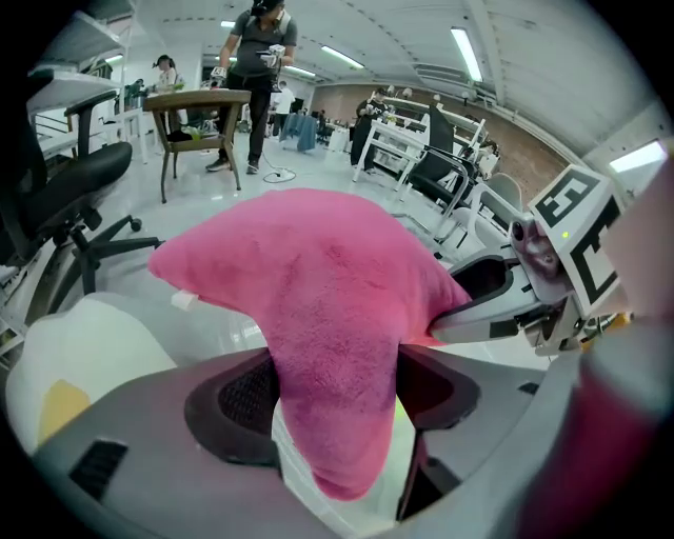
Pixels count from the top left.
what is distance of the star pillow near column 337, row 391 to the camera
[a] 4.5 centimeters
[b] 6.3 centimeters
[b]
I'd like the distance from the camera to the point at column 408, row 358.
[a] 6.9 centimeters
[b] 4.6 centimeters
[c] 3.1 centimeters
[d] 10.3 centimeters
[a]
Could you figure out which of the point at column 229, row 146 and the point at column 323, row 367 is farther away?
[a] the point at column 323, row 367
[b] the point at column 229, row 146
[b]
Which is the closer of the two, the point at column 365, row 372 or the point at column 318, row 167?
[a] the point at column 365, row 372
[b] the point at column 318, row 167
[a]
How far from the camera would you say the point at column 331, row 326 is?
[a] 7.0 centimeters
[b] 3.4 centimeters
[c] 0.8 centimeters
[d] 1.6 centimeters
[a]
